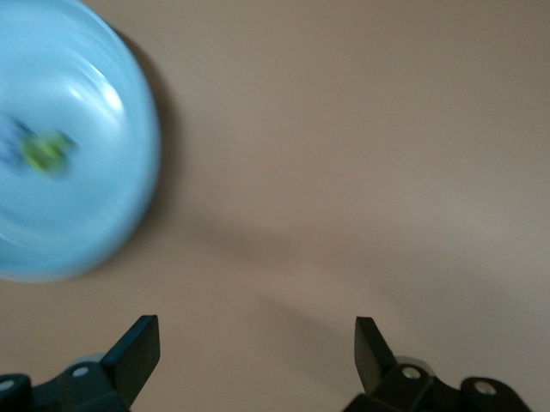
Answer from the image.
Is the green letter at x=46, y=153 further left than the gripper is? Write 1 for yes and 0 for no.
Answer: 1
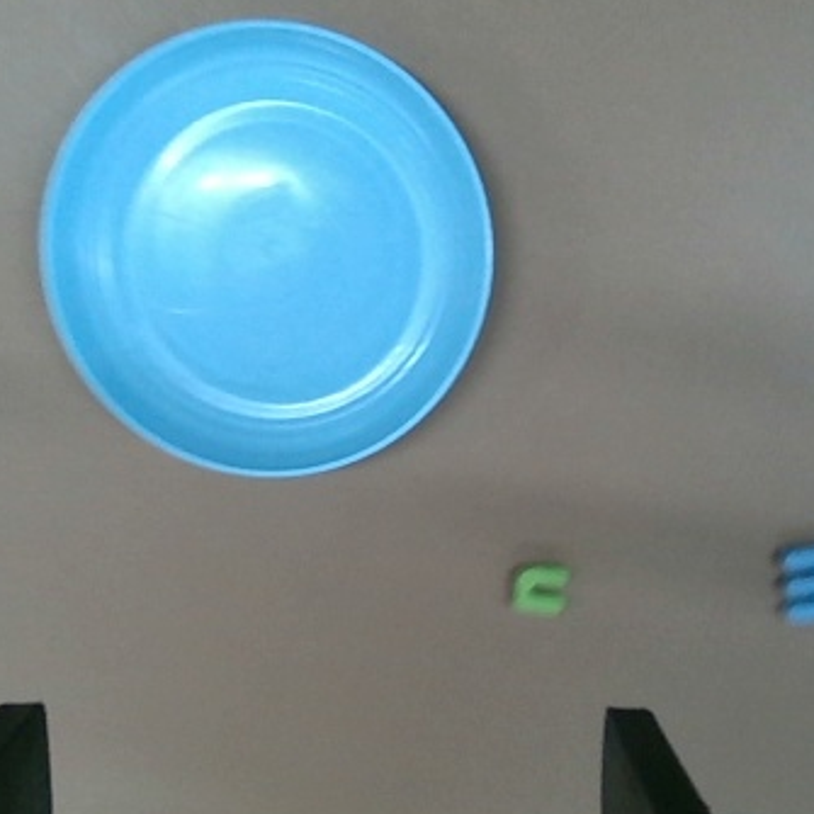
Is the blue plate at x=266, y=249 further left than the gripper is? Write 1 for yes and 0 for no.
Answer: 1
